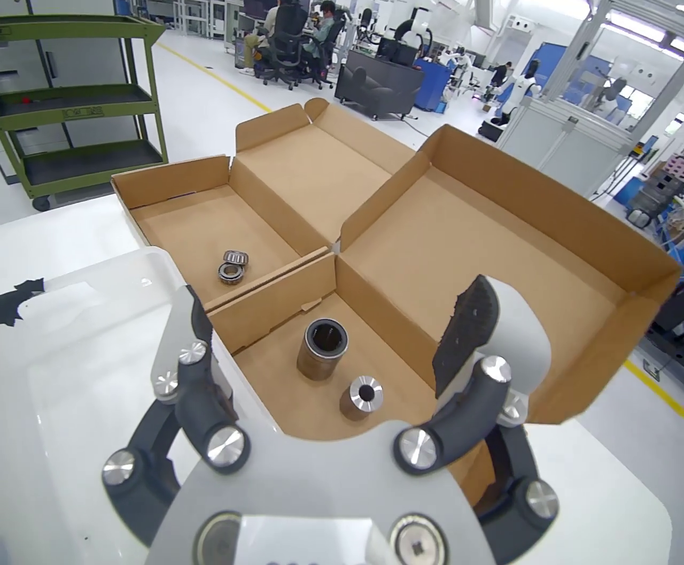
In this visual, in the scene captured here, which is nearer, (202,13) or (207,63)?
(207,63)

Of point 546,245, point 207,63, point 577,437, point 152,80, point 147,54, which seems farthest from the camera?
point 207,63

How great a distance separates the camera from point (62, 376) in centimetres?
26.7

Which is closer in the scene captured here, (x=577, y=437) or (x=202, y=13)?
(x=577, y=437)

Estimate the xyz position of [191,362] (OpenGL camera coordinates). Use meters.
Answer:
(-0.046, -0.028, -0.081)

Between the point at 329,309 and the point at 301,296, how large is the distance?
0.054 metres

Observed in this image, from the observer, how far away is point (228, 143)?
6.343 ft

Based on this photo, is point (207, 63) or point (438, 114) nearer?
point (207, 63)

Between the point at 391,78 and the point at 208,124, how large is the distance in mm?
2161

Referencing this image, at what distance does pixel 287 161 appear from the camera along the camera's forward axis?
20.05 inches

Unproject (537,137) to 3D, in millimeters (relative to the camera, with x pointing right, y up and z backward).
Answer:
(1760, 1190, -2091)

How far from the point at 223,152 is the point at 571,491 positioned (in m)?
2.220

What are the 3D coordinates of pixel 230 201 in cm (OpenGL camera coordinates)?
(-20.9, 14.5, -51.2)

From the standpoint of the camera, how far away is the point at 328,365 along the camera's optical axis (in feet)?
0.951

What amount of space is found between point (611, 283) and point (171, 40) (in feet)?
20.237

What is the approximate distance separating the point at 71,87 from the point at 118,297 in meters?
1.574

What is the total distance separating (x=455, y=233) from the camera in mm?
349

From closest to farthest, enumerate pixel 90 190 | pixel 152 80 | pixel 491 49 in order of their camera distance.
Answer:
pixel 152 80 → pixel 90 190 → pixel 491 49

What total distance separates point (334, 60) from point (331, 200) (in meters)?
5.090

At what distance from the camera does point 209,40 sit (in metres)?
4.290

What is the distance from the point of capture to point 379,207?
370mm

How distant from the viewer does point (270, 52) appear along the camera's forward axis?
10.209 ft

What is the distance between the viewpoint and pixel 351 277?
37.8 centimetres
